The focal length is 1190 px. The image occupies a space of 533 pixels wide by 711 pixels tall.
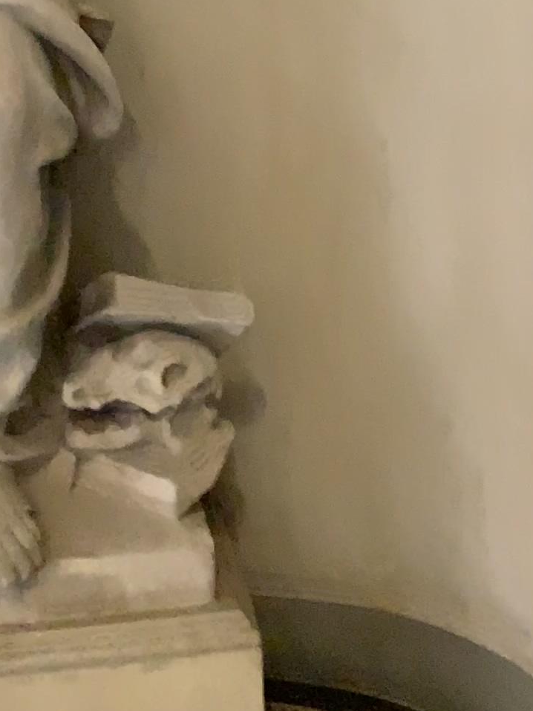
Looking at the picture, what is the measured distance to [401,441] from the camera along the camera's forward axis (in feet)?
10.6

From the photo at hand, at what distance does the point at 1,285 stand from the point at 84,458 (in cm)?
54

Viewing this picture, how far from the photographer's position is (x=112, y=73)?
3.38 meters

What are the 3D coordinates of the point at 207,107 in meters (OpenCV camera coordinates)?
(-0.17, -0.71, 3.37)

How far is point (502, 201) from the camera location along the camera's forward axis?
2.83 meters

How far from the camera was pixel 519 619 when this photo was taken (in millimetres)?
2940

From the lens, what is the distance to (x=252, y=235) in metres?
3.39

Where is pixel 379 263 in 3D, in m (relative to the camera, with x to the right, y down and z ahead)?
(0.31, -0.25, 3.21)

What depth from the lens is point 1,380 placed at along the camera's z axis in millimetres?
2597

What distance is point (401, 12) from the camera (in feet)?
10.00

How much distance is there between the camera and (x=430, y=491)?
3205 mm

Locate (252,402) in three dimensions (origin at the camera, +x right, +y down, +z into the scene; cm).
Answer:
(-4, 12, 323)

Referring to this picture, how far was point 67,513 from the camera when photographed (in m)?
2.73

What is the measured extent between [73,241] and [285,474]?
942 millimetres
